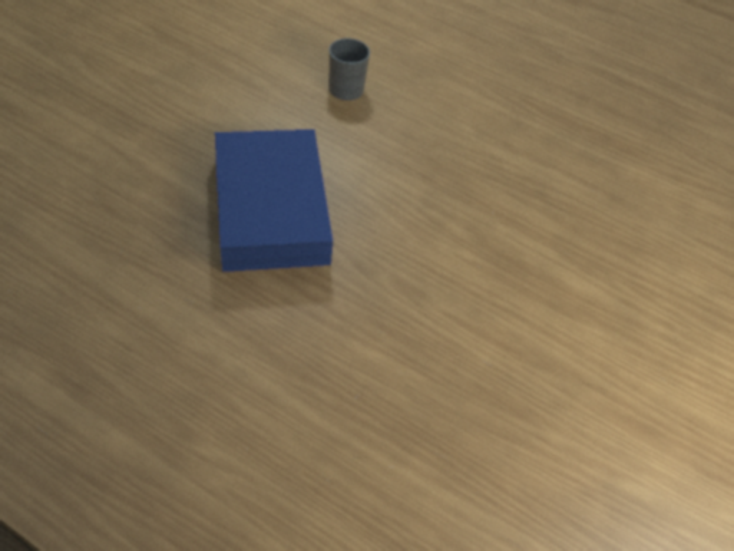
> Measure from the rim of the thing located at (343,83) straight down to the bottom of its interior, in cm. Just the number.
5.3
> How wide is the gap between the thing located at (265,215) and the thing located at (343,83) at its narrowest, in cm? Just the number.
10.3
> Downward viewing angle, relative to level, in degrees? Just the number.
52
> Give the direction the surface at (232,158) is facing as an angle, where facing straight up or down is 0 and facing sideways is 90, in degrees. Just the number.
0
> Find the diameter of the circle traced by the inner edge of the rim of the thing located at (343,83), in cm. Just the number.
4.6
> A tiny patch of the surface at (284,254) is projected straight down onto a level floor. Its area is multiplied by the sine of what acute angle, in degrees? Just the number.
0
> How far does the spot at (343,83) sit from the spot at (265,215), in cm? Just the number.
24.6
